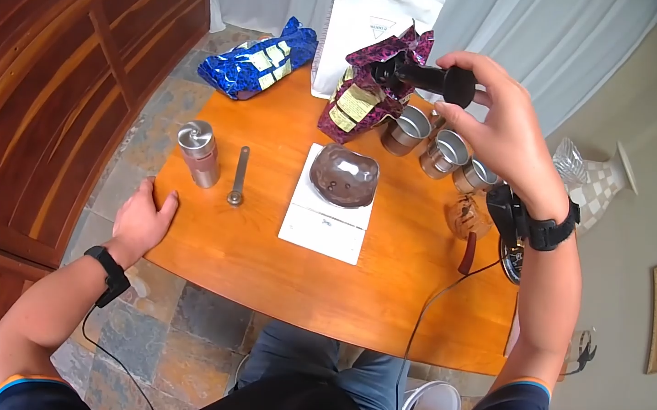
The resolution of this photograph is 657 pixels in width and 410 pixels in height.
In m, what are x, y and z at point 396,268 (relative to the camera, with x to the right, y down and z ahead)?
(0.118, 0.108, 0.467)

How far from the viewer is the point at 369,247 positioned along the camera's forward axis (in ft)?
1.555

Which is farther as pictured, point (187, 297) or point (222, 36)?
point (222, 36)

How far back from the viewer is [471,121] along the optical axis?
0.733 feet

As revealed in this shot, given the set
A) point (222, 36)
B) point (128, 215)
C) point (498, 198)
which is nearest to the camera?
point (498, 198)

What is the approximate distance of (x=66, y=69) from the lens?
1.978 ft

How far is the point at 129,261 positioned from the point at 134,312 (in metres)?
0.873

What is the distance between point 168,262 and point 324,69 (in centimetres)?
44.8

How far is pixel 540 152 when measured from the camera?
0.182 meters

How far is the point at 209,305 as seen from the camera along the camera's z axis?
101.1 cm

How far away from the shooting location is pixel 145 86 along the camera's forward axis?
3.897 feet

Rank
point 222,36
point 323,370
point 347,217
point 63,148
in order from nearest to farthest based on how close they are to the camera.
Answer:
1. point 347,217
2. point 323,370
3. point 63,148
4. point 222,36

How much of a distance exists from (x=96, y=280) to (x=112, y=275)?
0.039 meters

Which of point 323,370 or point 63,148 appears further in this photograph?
point 63,148

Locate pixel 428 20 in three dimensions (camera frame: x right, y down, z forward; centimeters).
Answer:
(19.6, -33.9, 41.5)

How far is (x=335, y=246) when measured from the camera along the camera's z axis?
1.431 feet

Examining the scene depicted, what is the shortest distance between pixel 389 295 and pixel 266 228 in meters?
0.231

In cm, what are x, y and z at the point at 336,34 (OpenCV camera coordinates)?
(2.3, -30.4, 43.7)

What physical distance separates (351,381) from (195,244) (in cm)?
45.8

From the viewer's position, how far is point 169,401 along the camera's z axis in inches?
31.41

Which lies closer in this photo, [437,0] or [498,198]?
[498,198]

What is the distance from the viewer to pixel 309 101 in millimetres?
559

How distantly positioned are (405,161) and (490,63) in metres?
0.375
